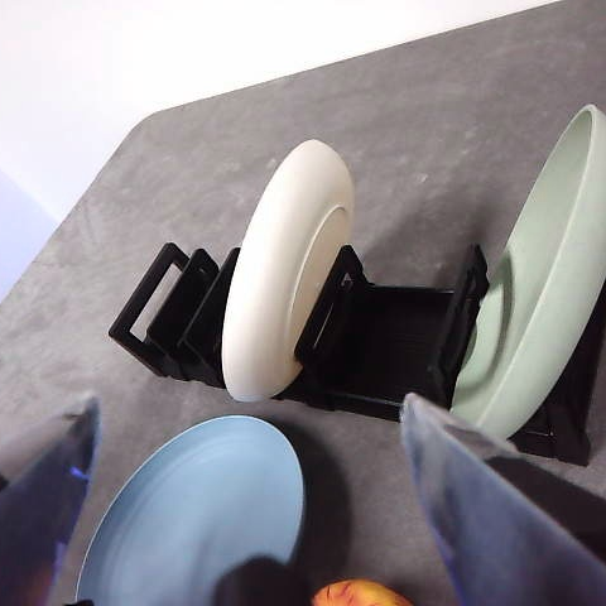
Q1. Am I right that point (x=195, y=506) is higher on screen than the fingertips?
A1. No.

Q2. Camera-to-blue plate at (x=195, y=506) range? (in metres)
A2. The blue plate at (x=195, y=506) sits about 0.466 m away.

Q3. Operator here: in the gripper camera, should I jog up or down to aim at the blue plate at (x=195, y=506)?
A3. Go down to aim at the blue plate at (x=195, y=506).

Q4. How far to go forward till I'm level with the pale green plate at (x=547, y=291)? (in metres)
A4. Approx. 0.102 m.

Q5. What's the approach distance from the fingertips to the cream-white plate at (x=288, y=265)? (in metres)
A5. The cream-white plate at (x=288, y=265): 0.214 m.

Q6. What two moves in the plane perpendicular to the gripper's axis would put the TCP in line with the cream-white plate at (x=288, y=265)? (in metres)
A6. To line the gripper up with the cream-white plate at (x=288, y=265) in its own frame, it should move 0.022 m to the right and 0.032 m down.

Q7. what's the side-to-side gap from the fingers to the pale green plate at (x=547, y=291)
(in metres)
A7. Just about 0.119 m to the right.

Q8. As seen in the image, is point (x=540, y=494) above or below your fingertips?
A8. Point (x=540, y=494) appears below the fingertips in the image.

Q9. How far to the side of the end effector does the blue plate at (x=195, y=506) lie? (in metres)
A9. 0.047 m to the left.

